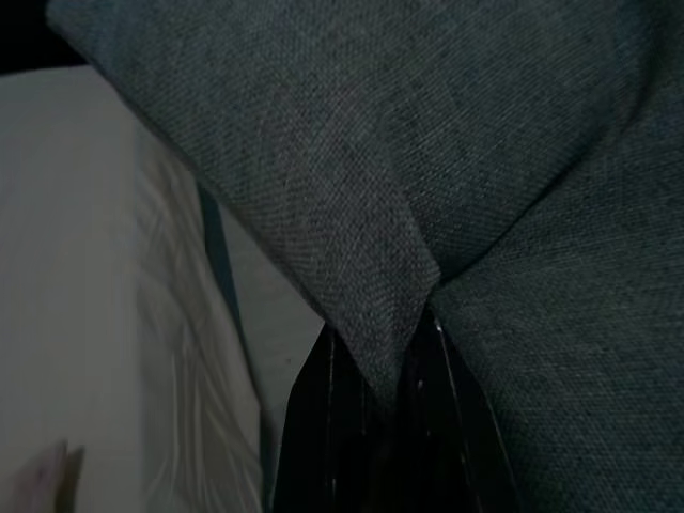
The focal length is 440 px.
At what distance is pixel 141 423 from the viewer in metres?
0.385

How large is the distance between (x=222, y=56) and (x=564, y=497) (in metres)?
0.099

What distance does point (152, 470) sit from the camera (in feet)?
1.181

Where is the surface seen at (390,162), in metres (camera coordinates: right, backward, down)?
(0.008, -0.080, -0.017)

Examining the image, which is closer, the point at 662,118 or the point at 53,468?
the point at 662,118

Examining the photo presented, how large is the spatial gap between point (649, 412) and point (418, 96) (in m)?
0.071

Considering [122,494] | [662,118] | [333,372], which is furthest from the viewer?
[122,494]

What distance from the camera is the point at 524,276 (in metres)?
0.096

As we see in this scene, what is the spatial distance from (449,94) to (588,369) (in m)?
0.060

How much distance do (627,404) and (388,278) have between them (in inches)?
1.87

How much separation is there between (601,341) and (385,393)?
0.043 metres

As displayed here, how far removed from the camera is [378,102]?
3.23 inches

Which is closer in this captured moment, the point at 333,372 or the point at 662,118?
the point at 333,372

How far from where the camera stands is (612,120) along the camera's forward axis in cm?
10.3

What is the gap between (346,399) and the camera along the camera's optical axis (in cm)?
7.1

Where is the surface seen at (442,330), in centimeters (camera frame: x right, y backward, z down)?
(1.8, -8.0, 1.4)

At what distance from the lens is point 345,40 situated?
0.273 feet

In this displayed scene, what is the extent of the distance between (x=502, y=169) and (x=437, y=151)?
2.0cm

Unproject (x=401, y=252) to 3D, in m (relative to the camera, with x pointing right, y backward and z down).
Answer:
(0.010, -0.075, 0.000)

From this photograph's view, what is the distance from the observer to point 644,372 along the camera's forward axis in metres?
0.078

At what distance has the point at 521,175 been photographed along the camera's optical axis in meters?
0.099

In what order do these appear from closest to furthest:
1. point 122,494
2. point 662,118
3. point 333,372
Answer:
point 333,372
point 662,118
point 122,494
